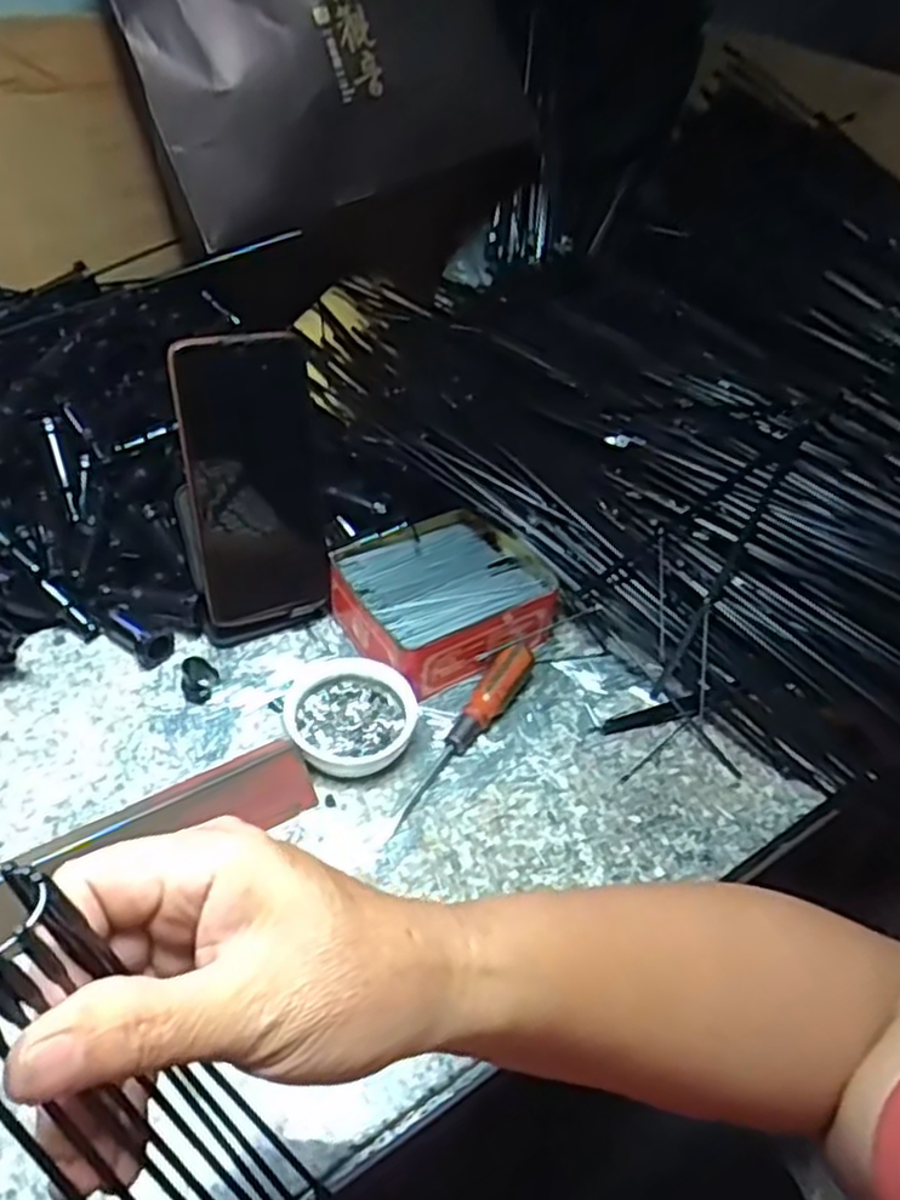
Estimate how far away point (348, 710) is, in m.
0.47
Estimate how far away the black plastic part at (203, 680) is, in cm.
50.1
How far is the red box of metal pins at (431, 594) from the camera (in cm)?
54.9
